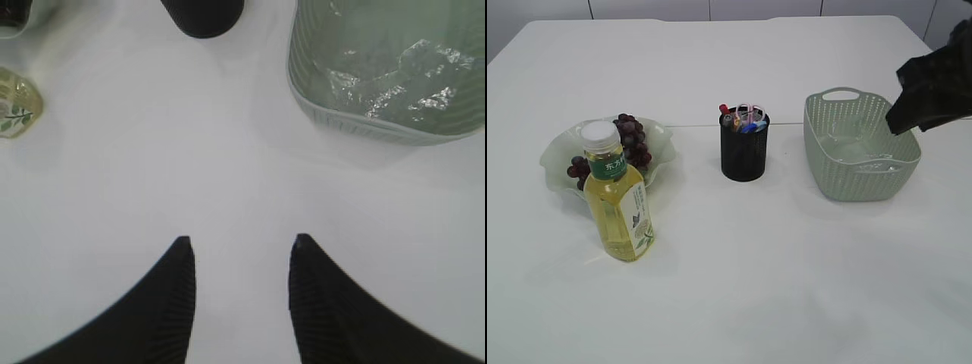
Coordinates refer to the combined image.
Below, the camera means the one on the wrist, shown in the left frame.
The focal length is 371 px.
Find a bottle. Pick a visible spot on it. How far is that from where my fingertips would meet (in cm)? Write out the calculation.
Where the fingertips would meet: pixel (240, 245), depth ≈ 12.1 cm
Bottle: pixel (14, 103), depth ≈ 36.4 cm
Forward = object depth - fingertip depth = 36.4 - 12.1 = 24.3 cm
Right of the fingertips ≈ -22.2 cm
Down from the fingertips ≈ -8.8 cm
Total distance = √(forward² + right² + down²) = √(24.3² + (-22.2)² + (-8.8)²) = 34.1 cm
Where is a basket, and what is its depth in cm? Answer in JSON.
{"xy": [304, 98], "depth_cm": 26.0}
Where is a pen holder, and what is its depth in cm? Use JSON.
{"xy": [202, 16], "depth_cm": 33.8}
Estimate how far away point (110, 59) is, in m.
0.397
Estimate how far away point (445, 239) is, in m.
0.319
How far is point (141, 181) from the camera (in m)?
0.373
